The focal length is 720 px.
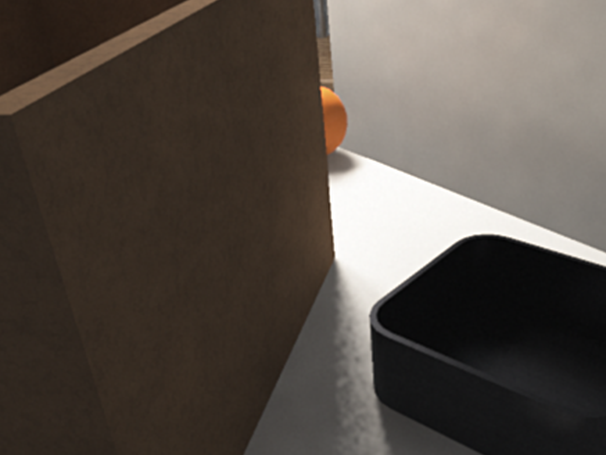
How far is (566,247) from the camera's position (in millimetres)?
535

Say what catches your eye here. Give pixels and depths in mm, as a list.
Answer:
- bin (535,347): 429 mm

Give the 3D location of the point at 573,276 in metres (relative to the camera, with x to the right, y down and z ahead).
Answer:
(0.166, 0.030, 0.430)

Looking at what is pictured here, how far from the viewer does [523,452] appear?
341 millimetres

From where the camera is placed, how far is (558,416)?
31.6cm

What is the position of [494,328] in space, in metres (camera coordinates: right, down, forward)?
(0.123, 0.064, 0.451)

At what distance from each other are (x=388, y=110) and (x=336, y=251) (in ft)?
1.176

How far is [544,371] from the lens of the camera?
1.344ft

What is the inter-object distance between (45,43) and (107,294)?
323 millimetres

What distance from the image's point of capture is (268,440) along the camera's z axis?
1.280 feet

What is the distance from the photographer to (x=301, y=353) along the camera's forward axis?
45.5cm

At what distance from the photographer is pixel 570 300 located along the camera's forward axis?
17.25 inches

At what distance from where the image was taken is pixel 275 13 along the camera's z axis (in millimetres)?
400
